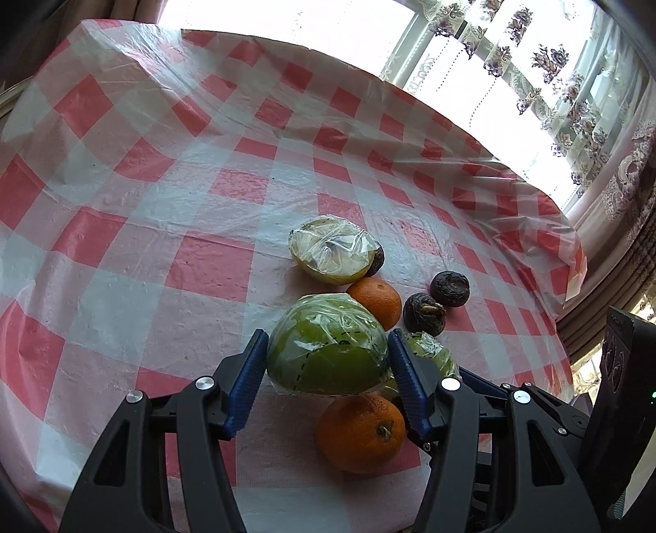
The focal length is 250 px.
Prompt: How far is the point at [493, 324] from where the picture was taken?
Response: 26.1 cm

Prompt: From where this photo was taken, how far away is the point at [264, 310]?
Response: 15.8 cm

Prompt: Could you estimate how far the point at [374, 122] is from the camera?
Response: 45.0 cm

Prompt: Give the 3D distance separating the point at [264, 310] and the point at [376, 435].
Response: 10.2 cm

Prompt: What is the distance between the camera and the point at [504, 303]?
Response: 31.2 cm

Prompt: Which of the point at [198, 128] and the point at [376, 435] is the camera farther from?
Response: The point at [198, 128]

